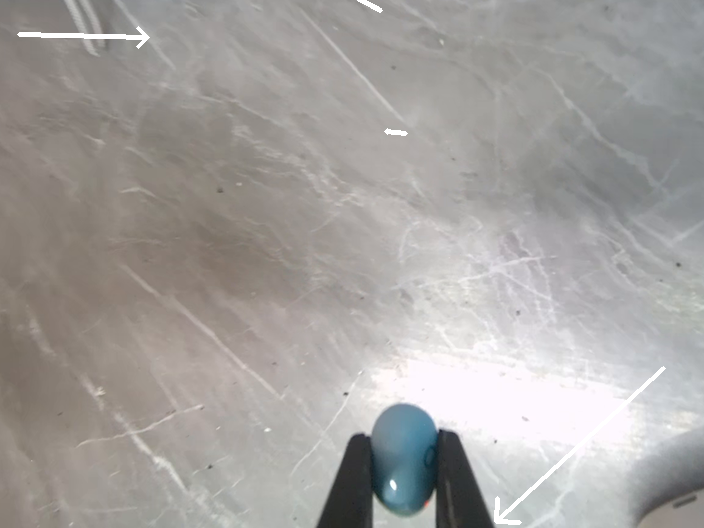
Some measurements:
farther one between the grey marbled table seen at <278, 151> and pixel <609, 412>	the grey marbled table seen at <278, 151>
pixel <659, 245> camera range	12.6 cm
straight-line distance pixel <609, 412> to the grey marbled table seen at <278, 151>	17.0 cm
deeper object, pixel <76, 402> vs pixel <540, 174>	pixel <76, 402>
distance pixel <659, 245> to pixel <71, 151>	30.6 cm
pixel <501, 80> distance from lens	13.7 cm
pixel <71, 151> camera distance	26.2 cm
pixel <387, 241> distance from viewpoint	17.5 cm
